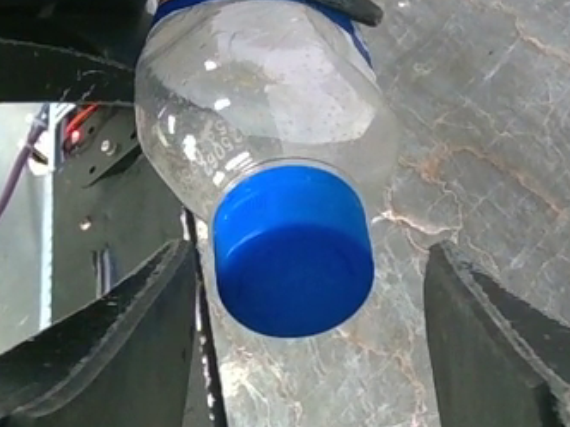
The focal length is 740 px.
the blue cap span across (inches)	1.1
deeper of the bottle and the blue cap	bottle
